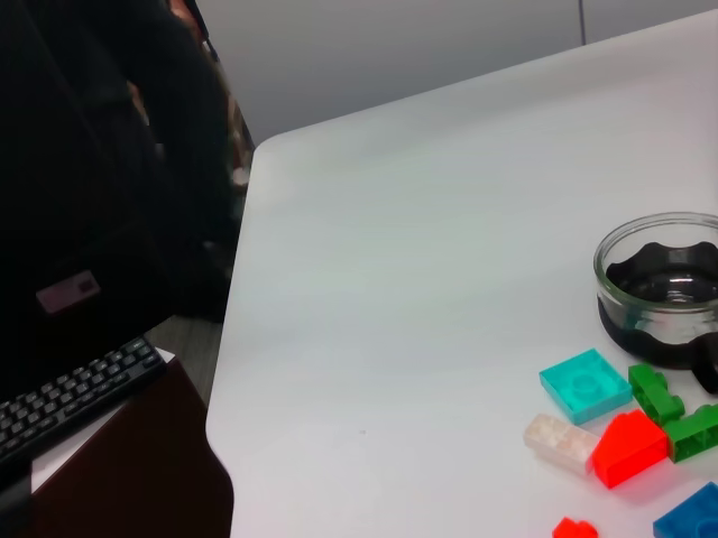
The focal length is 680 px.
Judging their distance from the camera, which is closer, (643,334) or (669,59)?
(643,334)

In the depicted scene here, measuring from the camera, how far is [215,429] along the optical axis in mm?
391

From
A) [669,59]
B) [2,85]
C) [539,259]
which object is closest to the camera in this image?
[539,259]

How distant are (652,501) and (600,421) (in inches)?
1.78

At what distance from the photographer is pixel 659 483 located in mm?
295

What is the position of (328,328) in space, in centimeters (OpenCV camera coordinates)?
(-2.4, 3.6, 43.4)

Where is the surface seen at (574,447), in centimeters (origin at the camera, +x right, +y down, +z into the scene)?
(9.3, 7.8, 30.5)

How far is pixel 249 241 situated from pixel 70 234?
16.3 cm

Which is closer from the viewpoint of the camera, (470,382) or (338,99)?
(470,382)

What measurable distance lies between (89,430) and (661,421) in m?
0.60

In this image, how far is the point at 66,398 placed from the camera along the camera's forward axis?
738mm

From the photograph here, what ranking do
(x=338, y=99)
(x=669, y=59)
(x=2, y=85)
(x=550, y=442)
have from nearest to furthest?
(x=550, y=442) < (x=2, y=85) < (x=669, y=59) < (x=338, y=99)

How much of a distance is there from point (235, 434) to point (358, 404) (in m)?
0.07

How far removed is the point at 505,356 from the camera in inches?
14.74

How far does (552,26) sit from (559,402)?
19.66 inches

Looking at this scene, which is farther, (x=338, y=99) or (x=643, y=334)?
(x=338, y=99)

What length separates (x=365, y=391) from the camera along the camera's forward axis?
382 millimetres

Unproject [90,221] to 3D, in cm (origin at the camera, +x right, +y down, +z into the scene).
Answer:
(-23.6, -4.4, 58.6)

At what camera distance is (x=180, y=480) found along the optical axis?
820 millimetres

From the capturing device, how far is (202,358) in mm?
1573

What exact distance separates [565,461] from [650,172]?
0.25 meters

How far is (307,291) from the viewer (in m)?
0.47

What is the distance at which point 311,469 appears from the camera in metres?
0.35
